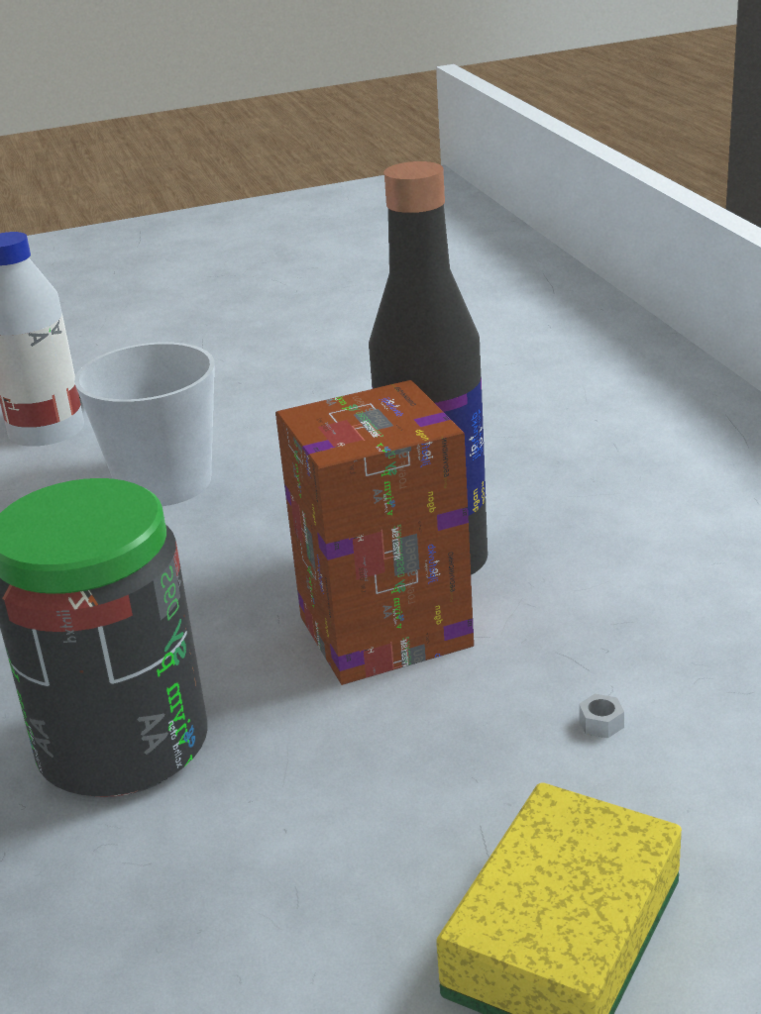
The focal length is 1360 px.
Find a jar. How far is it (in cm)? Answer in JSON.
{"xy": [99, 637], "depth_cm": 58.9}
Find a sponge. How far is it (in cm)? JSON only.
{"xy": [560, 908], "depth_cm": 52.1}
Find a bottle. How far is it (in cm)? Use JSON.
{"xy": [34, 353], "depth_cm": 93.0}
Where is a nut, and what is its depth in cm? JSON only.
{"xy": [601, 715], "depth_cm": 66.6}
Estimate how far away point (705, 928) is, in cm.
54.8
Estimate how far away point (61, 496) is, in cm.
62.5
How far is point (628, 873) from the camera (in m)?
0.534
